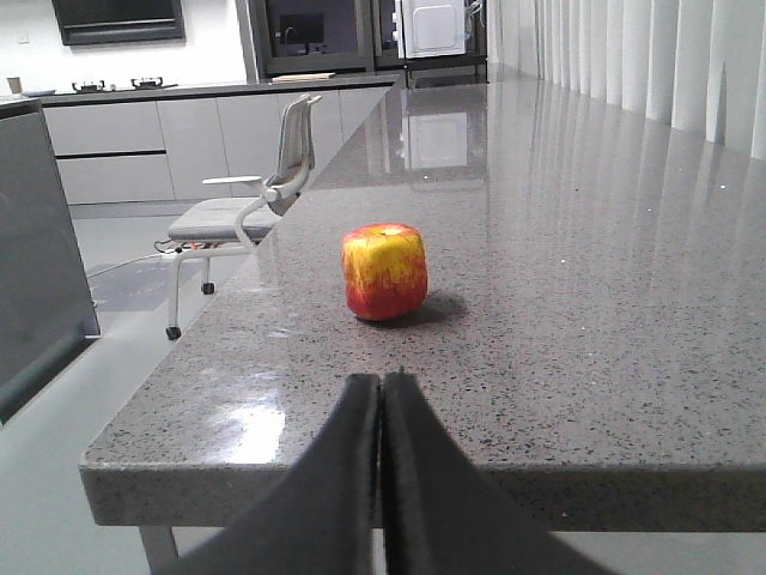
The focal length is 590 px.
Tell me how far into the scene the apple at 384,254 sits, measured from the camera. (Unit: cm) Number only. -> 42.0
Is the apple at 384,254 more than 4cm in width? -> yes
